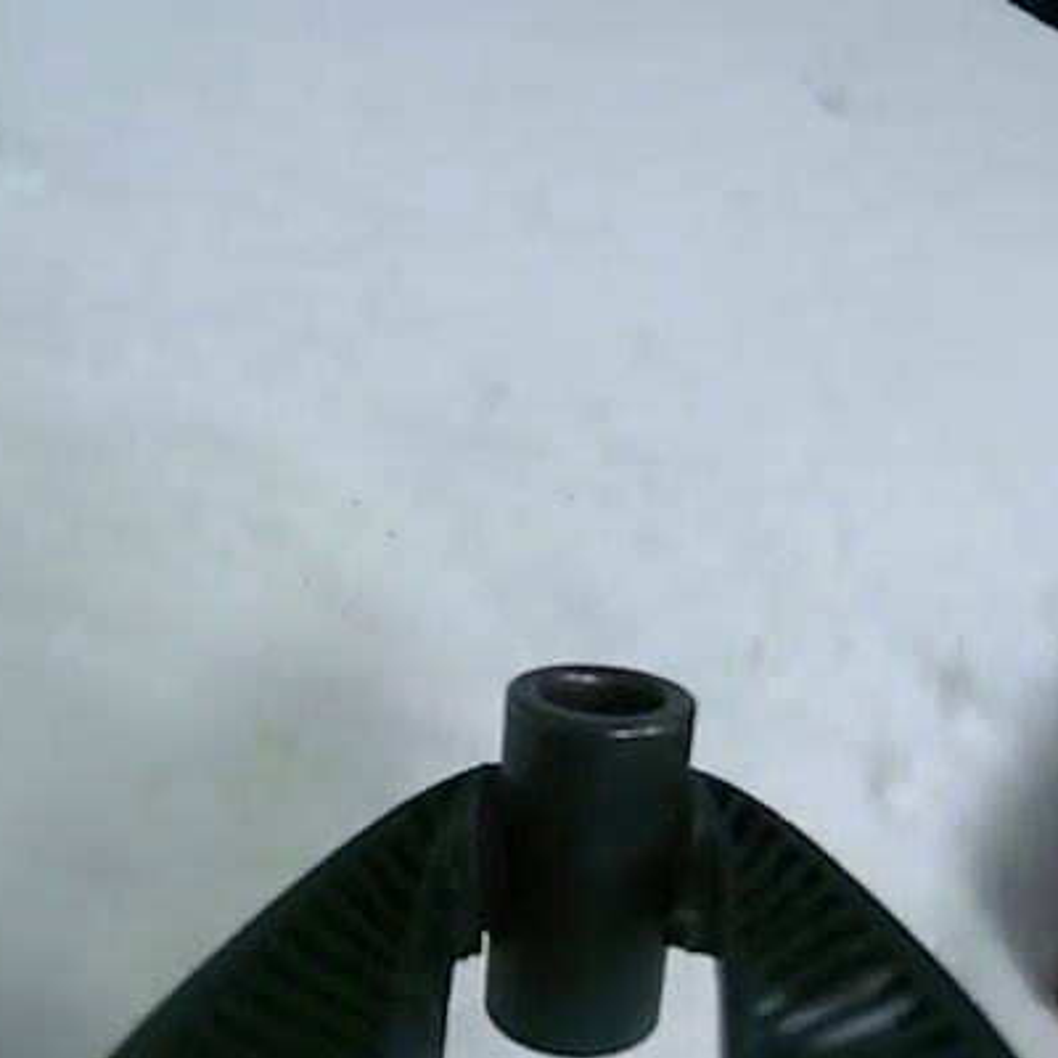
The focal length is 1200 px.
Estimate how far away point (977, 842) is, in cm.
23.1
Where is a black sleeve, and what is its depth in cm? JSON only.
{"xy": [591, 853], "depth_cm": 12.0}
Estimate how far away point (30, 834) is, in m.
0.198
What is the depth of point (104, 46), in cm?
31.2
